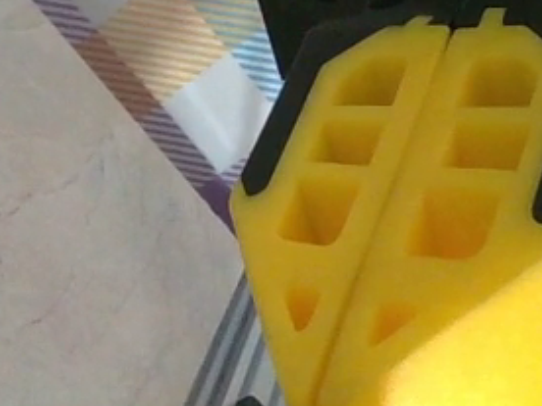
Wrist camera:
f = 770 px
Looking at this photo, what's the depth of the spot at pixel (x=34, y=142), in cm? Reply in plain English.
In this image, the depth of the spot at pixel (x=34, y=142) is roughly 55.1 centimeters.
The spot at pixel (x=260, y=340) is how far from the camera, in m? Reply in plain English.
Measured from the camera, the spot at pixel (x=260, y=340) is 0.649 meters away.
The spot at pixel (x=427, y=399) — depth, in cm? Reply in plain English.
The estimated depth of the spot at pixel (x=427, y=399) from the camera is 8.8 centimeters.
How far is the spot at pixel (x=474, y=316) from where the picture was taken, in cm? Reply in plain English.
The estimated depth of the spot at pixel (x=474, y=316) from the camera is 8.6 centimeters.
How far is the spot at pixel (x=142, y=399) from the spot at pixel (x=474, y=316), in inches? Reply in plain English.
The direct distance between the spot at pixel (x=142, y=399) and the spot at pixel (x=474, y=316) works out to 17.8 inches.
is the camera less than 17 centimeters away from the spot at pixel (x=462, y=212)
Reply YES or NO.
YES
